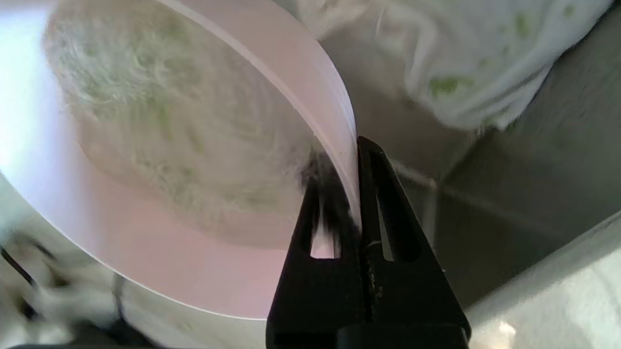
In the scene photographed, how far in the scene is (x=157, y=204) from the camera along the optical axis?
16.3cm

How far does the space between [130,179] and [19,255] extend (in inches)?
17.51

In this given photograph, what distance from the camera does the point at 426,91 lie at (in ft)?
1.133

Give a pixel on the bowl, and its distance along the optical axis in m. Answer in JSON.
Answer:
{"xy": [136, 232], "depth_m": 0.160}

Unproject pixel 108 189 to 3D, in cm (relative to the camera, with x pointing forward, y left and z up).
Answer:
(15.5, 8.5, -0.6)

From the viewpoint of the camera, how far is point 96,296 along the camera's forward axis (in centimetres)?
48.6

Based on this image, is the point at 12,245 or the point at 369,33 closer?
the point at 369,33

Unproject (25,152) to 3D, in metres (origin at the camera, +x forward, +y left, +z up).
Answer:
(0.132, 0.103, 0.008)

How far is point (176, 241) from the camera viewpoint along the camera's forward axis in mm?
165

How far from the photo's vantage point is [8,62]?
0.118 metres

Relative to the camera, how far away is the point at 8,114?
0.411 feet

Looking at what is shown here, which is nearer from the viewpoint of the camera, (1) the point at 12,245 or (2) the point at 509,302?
(2) the point at 509,302

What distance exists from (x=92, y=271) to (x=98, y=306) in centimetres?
5.1

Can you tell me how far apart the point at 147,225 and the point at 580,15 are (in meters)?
0.339

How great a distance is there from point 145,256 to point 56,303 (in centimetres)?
43.1

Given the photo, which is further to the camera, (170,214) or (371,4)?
(371,4)

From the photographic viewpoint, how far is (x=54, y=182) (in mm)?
141

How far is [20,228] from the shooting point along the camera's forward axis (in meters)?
0.463
